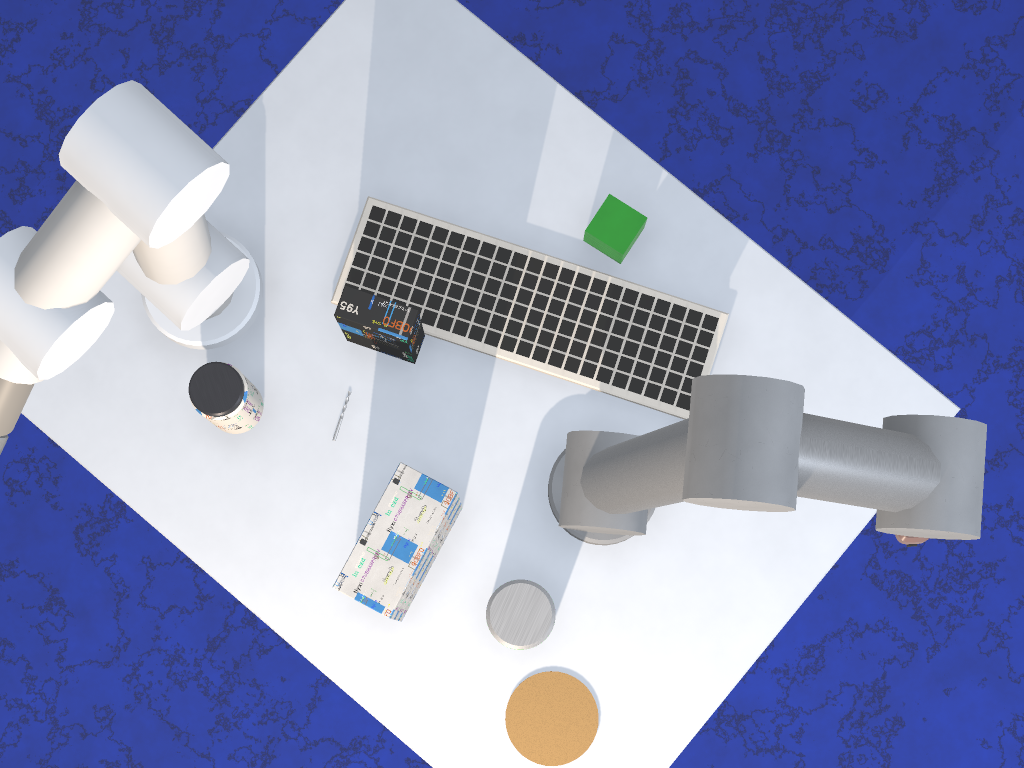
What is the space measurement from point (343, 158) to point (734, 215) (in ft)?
3.369

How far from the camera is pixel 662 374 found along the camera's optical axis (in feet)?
6.840

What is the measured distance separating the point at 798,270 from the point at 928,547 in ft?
1.600

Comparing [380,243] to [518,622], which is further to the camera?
[380,243]

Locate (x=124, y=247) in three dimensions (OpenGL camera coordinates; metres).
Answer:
(-0.355, 0.125, -1.691)

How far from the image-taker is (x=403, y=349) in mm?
2018

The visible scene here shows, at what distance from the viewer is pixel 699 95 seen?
3030 mm

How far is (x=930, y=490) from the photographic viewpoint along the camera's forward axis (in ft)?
5.320

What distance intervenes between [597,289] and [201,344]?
17.74 inches

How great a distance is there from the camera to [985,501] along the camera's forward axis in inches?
115.54

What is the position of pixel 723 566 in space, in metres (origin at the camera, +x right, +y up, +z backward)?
(0.237, -0.204, -2.071)

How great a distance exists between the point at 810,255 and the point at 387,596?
1.355 meters

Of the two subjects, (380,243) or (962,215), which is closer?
(380,243)

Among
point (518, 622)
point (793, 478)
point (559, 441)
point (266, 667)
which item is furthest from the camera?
point (266, 667)

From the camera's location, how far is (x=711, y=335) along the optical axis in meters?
2.091

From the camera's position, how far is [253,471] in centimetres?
208.6

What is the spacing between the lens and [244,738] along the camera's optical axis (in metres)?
2.881
